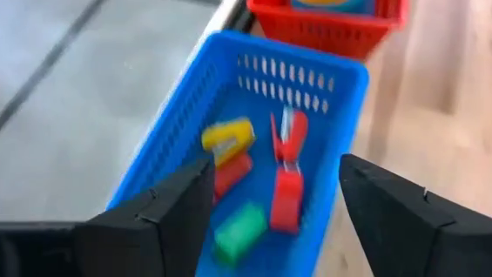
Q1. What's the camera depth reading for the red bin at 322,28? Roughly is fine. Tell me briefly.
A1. Looks like 21 centimeters.

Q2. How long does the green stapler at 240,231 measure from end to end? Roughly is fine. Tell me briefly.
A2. 4 centimeters, roughly.

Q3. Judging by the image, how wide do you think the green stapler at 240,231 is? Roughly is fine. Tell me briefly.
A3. Around 2 centimeters across.

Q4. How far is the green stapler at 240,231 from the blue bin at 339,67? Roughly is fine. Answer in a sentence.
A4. My estimate is 12 centimeters.

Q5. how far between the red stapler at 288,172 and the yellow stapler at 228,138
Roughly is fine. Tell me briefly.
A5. About 5 centimeters, straight-line.

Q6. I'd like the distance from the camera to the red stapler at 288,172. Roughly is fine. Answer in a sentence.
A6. It's about 18 centimeters away.

